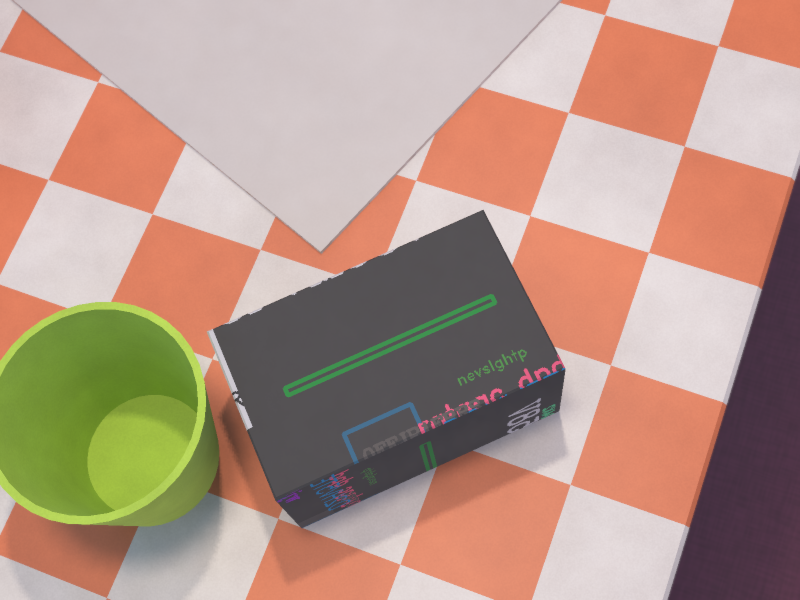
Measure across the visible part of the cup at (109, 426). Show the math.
Actual size ≈ 8.4 cm
Edge pixels: (109, 302), (109, 524)
Apparent size = 524 − 302 = 222 px
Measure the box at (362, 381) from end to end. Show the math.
Actual size ≈ 11.8 cm
Edge pixels: (248, 432), (532, 306)
Apparent size = √((532 − 248)² + (432 − 306)²) = 311 px
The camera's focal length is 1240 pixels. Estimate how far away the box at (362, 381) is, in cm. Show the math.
Depth = focal length × actual size ÷ apparent size = 1240 × 11.8 ÷ 311 = 47.0 cm
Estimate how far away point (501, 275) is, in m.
0.479
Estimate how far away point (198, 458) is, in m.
0.465
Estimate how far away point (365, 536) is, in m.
0.513
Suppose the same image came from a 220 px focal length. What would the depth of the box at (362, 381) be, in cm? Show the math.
Depth = focal length × actual size ÷ apparent size = 220 × 11.8 ÷ 311 = 8.3 cm
